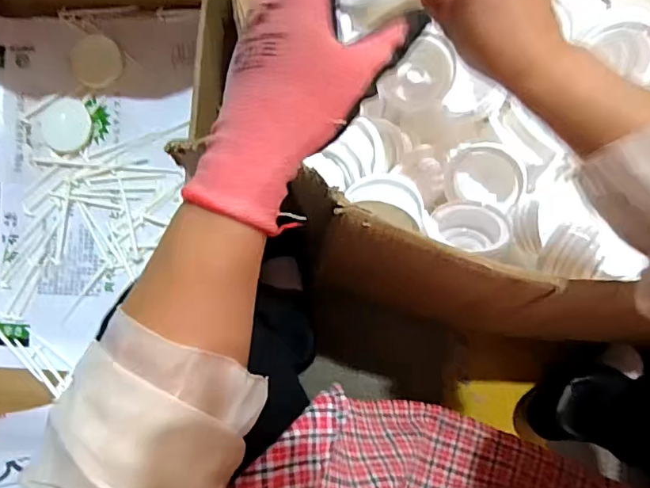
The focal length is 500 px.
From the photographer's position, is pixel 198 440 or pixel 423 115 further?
pixel 423 115

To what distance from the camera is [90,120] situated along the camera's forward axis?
2.498ft

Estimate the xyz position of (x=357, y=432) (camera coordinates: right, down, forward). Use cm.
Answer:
(2.8, 16.9, 44.6)

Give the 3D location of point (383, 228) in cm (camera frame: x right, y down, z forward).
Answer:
(4.3, -1.1, 38.0)

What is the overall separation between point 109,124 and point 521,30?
643 mm

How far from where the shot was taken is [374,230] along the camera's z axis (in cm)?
38.2

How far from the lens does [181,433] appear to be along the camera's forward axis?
249 mm

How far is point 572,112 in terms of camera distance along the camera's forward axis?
0.327 meters

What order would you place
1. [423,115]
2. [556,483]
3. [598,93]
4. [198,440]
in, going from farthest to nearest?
[423,115] > [556,483] > [598,93] > [198,440]

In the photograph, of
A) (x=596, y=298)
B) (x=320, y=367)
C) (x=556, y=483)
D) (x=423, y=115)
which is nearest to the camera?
(x=596, y=298)

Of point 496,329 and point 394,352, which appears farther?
point 394,352

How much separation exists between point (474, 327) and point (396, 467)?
15.3cm

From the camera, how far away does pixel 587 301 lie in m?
0.397

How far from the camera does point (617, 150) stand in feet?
0.984

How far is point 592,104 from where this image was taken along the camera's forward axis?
0.320 meters

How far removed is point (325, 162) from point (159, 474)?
1.023 feet

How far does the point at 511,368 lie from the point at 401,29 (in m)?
0.635

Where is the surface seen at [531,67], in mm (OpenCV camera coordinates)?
(130, -112, 335)

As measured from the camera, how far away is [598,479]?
17.02 inches

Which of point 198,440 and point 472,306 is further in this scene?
point 472,306

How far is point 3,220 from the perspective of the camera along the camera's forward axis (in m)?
0.768

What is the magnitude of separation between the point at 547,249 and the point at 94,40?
0.715 metres

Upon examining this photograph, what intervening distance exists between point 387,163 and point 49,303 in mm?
589
